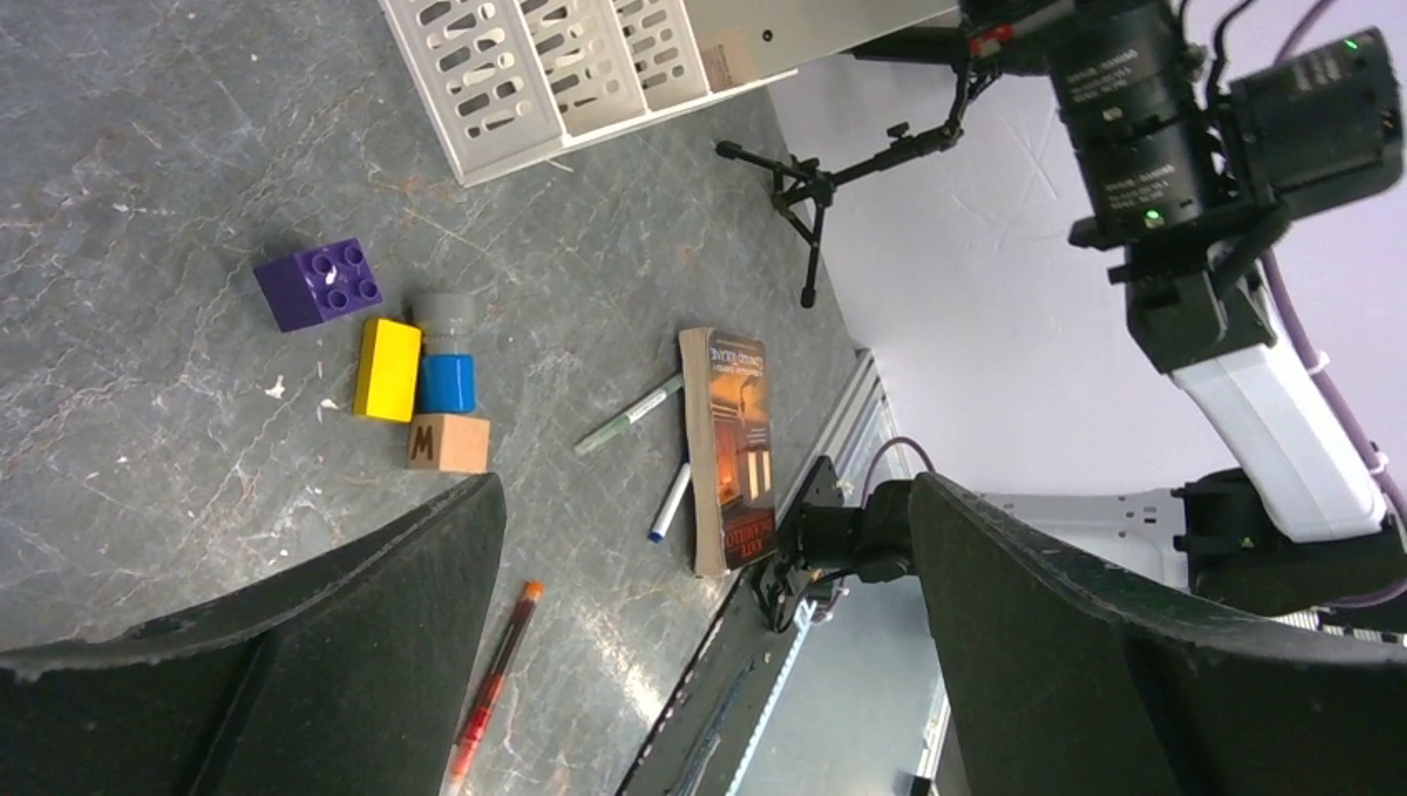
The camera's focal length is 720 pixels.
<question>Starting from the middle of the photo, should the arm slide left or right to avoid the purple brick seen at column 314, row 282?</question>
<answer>right</answer>
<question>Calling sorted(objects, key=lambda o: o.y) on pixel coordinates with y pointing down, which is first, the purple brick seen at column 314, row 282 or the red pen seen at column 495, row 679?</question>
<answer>the purple brick</answer>
